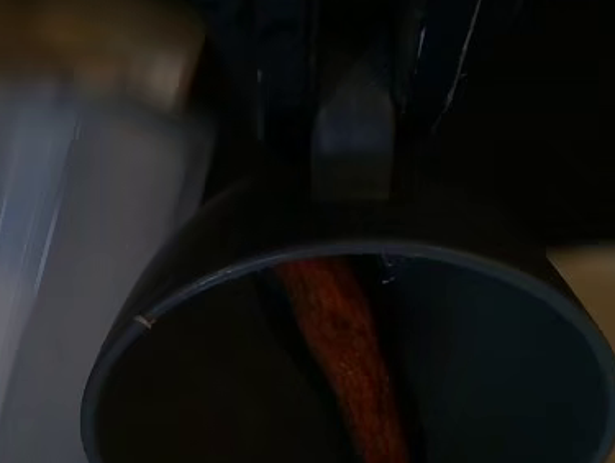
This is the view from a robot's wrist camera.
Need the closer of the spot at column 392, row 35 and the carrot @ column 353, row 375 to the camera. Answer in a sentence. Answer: Measured from the camera, the closer of the spot at column 392, row 35 and the carrot @ column 353, row 375 is the spot at column 392, row 35.
